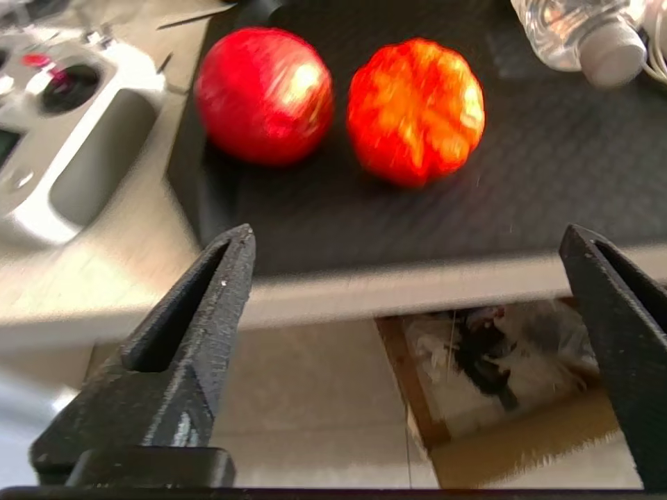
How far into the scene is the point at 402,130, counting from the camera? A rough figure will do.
The camera is 23 cm from the point at 402,130.
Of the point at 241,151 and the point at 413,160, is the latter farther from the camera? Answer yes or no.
no
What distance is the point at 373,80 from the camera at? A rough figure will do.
24 cm.
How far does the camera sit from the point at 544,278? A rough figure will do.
Roughly 25 cm.
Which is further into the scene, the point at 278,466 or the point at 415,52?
I'd go with the point at 278,466.
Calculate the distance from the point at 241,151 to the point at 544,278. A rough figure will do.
About 20 cm.
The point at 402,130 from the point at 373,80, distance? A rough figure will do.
That's roughly 3 cm.
